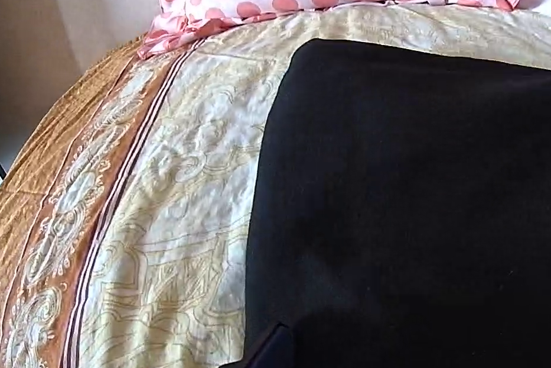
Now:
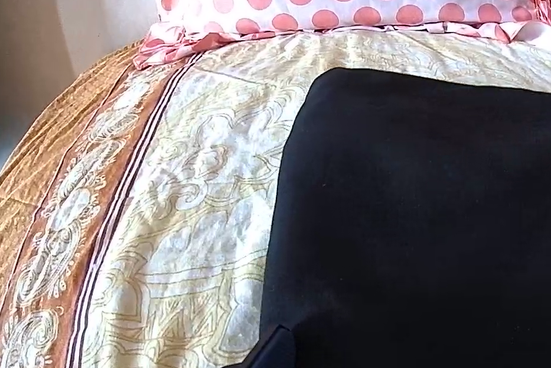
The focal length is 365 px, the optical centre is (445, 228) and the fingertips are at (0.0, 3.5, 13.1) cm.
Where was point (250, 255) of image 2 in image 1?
[244, 217]
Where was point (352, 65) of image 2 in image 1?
[352, 37]
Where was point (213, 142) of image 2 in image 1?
[213, 117]
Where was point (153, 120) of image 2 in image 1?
[156, 102]
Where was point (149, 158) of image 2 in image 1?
[151, 137]
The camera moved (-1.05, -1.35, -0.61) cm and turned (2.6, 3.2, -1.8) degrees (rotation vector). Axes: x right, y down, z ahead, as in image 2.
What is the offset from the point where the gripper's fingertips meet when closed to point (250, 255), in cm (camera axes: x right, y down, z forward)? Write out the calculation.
Match in image 1: (244, 217)
Lens distortion: large, but it has little effect on this depth
With the camera's turn undone = (244, 217) rotated by (-2.6, -3.2, 1.8) degrees = (217, 227)
Shift in x = 217 - 250 = -33 px
Pixels from centre = 217 - 445 = -228 px
Depth = (focal length * move right - pixels from centre * move ahead) / shift = (365 * (-1.05) - (-228) * (-0.61)) / (-33) = (-383.25 - 139.08) / (-33) = -522.33 / (-33) = 15.8 cm
Right of the camera ~ -9.4 cm
Down from the camera ~ 1.3 cm
From the fingertips = (right, down, depth) - fingertips = (-9.4, 1.3, 15.8) - (0.0, 3.5, 13.1) = (-9.4, -2.2, 2.7) cm
Would closing now pinch that exact spot? no
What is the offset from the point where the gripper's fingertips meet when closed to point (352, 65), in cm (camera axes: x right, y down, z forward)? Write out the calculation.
Match in image 1: (352, 37)
Lens distortion: too large to triangulate
Estimated depth ~ 27.5 cm
Right of the camera ~ -7.7 cm
Down from the camera ~ -13.5 cm
From the fingertips = (right, down, depth) - fingertips = (-7.7, -13.5, 27.5) - (0.0, 3.5, 13.1) = (-7.7, -17.0, 14.4) cm
Would closing now pinch that exact spot? no
